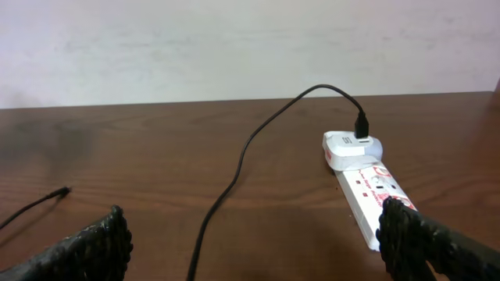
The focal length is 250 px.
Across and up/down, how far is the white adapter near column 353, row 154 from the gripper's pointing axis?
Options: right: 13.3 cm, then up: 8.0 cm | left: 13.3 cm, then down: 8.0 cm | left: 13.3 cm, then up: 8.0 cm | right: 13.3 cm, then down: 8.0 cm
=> right: 13.3 cm, then down: 8.0 cm
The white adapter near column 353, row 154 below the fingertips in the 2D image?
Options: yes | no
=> no
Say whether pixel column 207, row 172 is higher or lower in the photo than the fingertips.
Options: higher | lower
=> higher
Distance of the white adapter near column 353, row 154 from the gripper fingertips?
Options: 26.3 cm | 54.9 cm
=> 26.3 cm
